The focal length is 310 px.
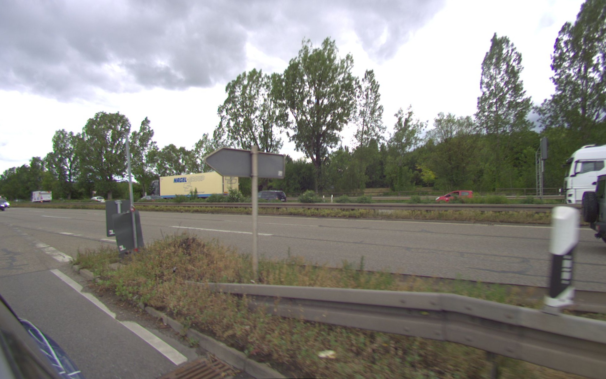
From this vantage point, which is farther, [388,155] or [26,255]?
[388,155]

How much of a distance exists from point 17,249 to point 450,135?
134 feet

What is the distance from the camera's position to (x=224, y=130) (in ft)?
174

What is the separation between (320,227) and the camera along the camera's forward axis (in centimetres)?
1359

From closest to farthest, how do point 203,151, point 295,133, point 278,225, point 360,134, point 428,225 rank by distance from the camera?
point 428,225, point 278,225, point 360,134, point 295,133, point 203,151

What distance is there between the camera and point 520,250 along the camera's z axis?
23.9ft

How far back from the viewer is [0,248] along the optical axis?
31.3ft

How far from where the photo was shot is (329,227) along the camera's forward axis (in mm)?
13338

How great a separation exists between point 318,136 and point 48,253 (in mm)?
39706

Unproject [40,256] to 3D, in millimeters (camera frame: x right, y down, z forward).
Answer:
(-6612, 1701, 8065)

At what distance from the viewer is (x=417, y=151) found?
140 ft

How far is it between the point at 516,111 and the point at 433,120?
8.59 m

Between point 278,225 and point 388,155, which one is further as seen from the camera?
point 388,155

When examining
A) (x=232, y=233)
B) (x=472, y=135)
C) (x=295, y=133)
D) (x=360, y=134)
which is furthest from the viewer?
(x=295, y=133)

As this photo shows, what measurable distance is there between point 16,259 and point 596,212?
13.4 metres

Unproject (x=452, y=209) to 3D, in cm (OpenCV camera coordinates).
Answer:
(698, 91, 1428)

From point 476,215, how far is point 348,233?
20.6 ft

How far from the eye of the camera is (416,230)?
11776 millimetres

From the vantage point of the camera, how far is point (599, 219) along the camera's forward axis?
651cm

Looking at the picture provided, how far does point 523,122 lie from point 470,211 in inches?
1050

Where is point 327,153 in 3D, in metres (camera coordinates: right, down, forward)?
(4.62, -5.41, 49.48)

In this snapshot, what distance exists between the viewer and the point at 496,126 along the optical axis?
36.1 meters

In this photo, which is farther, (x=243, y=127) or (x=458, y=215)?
(x=243, y=127)
